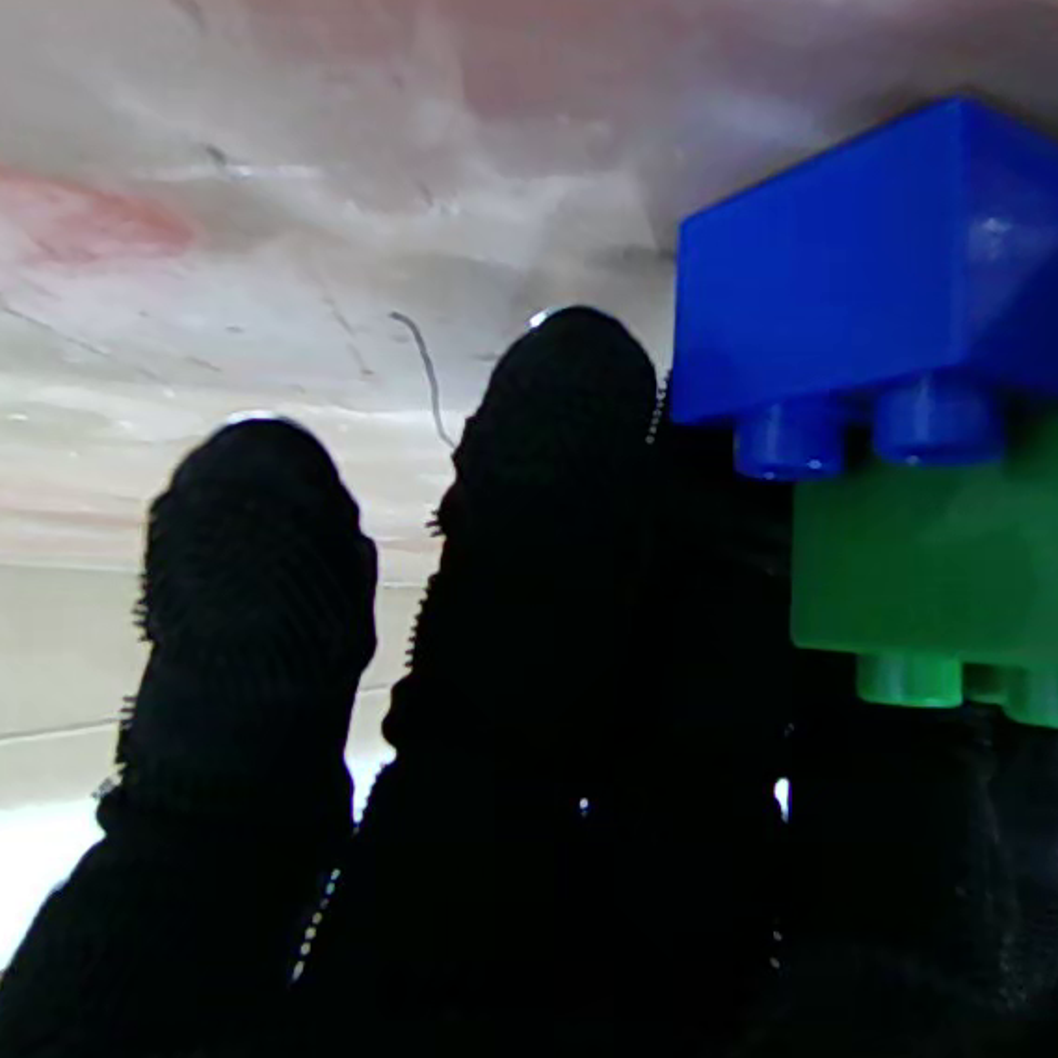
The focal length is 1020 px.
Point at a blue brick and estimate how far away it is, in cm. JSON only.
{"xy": [934, 285], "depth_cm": 7.0}
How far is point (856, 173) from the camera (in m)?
0.075
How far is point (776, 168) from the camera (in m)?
0.082
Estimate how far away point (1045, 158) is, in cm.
7.2
